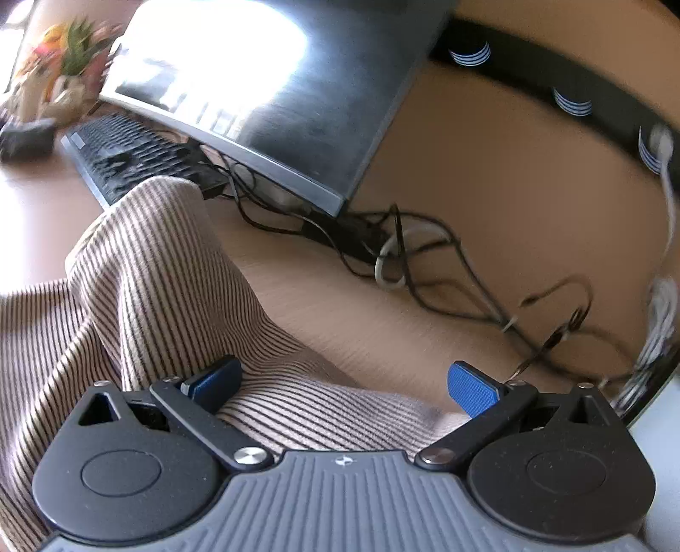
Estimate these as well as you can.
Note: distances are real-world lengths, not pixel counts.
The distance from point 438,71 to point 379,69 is 204 mm.
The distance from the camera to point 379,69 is 216 mm.
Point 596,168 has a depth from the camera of 275 mm.
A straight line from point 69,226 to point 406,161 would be 402 mm long.
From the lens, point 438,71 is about 351 mm away.
